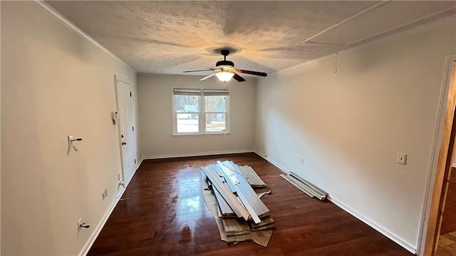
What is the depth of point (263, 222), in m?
2.578
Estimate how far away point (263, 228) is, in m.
2.520
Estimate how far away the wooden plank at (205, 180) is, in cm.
392.4
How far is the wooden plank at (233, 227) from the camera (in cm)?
249.8
